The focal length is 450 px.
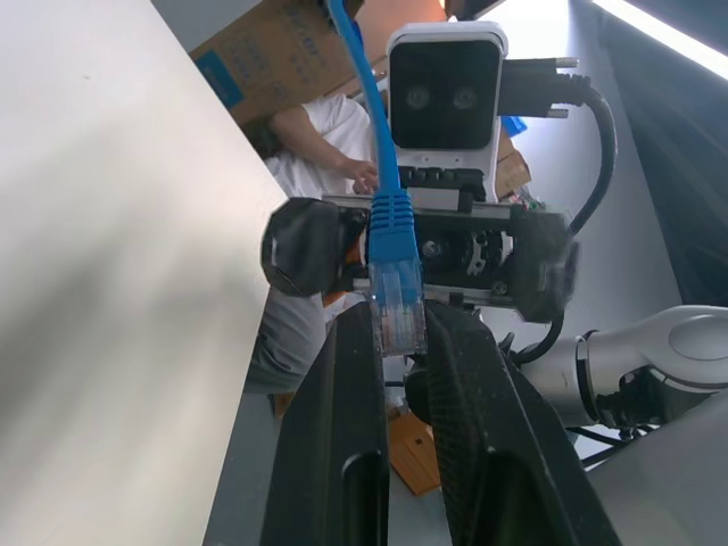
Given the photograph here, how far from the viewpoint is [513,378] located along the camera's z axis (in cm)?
7.1

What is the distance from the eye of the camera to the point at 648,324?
296mm

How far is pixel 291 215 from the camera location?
0.16m

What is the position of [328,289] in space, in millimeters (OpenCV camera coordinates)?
(-13, 6, 169)

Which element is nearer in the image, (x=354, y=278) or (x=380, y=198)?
(x=380, y=198)

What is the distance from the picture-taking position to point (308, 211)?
16.0cm

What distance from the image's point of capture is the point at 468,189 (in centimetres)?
17.2

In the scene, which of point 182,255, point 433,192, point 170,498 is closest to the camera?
point 433,192

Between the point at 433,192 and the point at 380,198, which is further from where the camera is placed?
the point at 433,192

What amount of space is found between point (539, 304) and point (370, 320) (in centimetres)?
8.3

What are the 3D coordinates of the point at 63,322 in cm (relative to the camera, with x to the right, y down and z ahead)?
(-15.9, 2.5, 23.4)

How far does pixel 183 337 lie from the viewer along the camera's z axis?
0.32 m

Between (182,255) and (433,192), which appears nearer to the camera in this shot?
(433,192)

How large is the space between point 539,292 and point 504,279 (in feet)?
0.07

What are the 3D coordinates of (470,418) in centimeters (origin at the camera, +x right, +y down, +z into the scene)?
(1.5, 2.0, 6.3)

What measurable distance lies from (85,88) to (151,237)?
0.13 meters

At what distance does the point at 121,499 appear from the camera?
0.22 m

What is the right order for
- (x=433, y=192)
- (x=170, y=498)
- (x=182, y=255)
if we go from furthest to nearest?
(x=182, y=255) > (x=170, y=498) > (x=433, y=192)

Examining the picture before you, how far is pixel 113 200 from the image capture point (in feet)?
1.04

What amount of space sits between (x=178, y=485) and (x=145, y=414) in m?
0.04

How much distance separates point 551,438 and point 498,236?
0.12m

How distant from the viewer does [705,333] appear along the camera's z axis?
270 millimetres

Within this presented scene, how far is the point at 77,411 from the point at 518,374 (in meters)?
0.23
